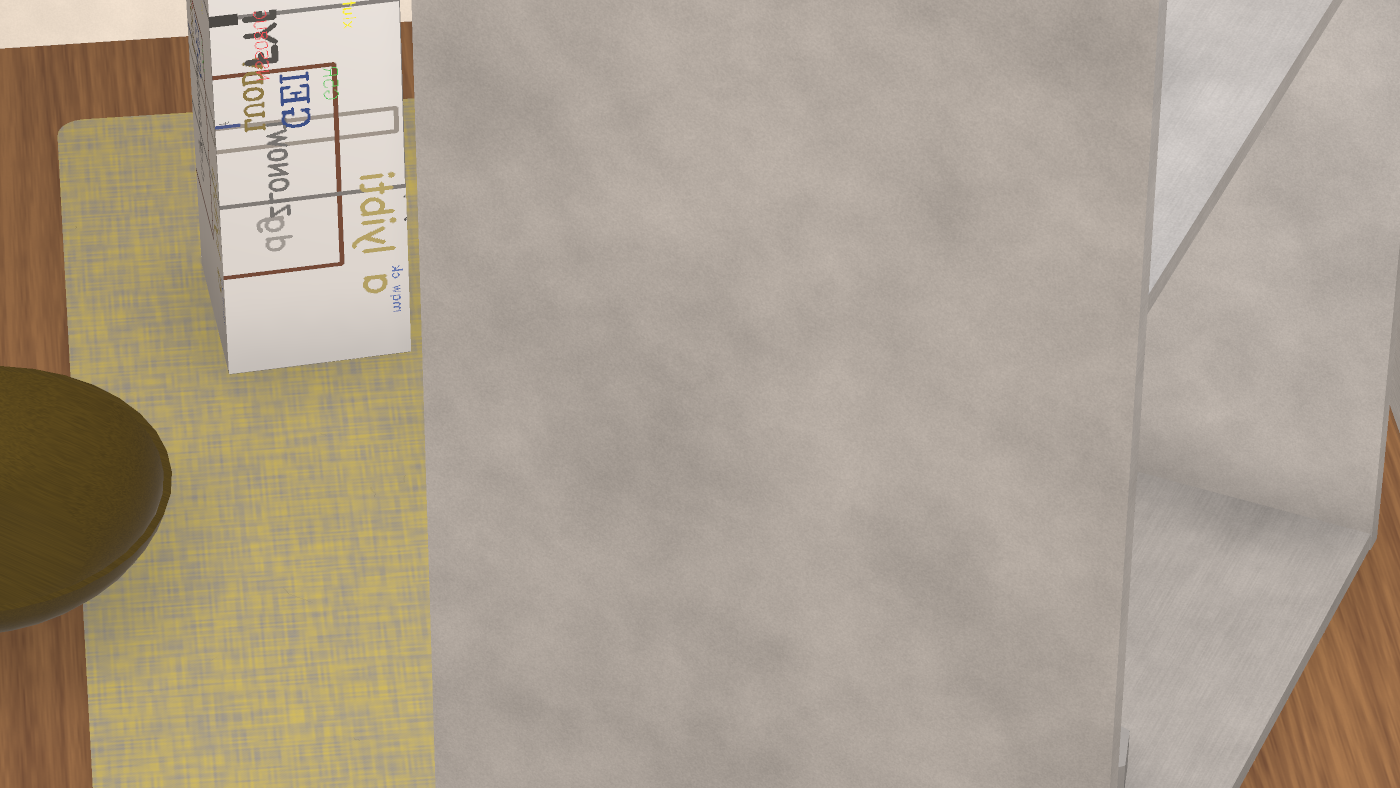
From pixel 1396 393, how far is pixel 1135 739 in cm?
121.7

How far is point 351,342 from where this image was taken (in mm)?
2244

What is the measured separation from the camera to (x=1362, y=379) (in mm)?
2118

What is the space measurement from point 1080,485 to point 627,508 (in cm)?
16.3

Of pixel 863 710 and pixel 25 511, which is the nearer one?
pixel 863 710

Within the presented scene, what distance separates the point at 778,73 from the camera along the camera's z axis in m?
1.766

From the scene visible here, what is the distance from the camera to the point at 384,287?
2232 millimetres

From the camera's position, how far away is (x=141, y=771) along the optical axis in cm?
206.3

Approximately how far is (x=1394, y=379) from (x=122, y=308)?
1162 mm

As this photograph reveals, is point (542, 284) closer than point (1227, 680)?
Yes

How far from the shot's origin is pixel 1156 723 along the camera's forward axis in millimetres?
2074

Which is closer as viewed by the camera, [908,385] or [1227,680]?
[908,385]

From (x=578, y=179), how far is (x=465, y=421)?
0.378ft

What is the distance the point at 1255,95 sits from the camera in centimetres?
185.1

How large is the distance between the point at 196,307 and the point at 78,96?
0.512 ft

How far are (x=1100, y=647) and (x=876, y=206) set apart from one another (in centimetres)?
16.7

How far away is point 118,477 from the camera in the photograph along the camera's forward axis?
2.166 metres

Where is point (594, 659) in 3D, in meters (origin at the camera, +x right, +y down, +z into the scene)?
(-0.035, 0.087, 1.939)

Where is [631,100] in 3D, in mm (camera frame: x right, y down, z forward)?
(-21, -89, 1795)

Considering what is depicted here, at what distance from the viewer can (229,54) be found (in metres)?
2.153

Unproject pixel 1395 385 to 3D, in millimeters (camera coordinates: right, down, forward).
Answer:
(384, -5, 3261)
